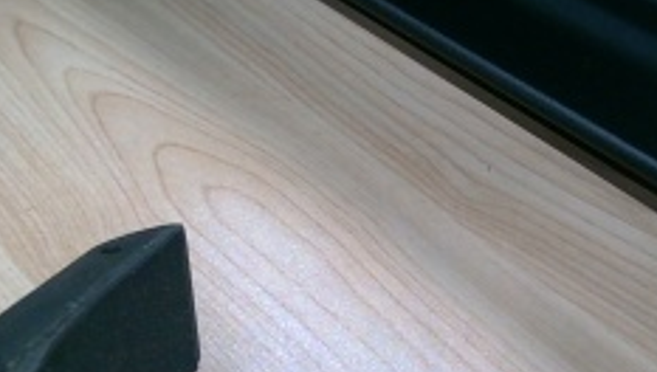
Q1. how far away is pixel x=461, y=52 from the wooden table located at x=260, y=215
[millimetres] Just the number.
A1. 140

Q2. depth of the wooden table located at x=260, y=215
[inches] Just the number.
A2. 8.9

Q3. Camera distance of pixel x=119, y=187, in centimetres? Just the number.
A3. 23.0

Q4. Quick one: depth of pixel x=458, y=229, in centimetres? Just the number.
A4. 23.0

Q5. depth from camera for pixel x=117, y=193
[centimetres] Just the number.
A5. 22.7

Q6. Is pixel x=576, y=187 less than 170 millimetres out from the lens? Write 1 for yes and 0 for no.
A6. 0

